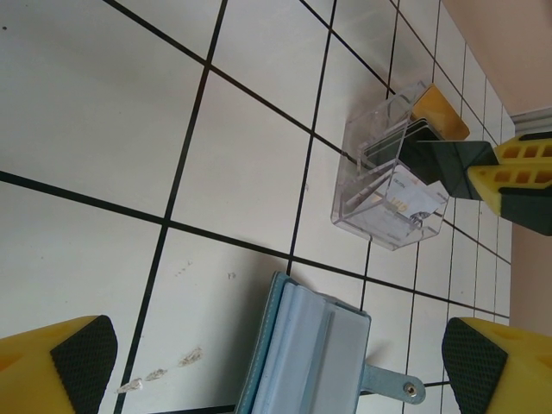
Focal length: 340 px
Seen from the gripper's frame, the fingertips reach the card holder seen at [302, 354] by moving 1.6 cm right, 11.2 cm down and 8.9 cm forward.
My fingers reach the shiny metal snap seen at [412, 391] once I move 11.6 cm right, 19.4 cm down and 12.1 cm forward.
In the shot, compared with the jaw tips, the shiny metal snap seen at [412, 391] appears lower.
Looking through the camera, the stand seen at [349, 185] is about 28.0 cm away.
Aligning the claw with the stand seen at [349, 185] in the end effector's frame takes 5.9 cm right and 3.5 cm down.
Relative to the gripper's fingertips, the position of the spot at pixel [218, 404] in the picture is lower.
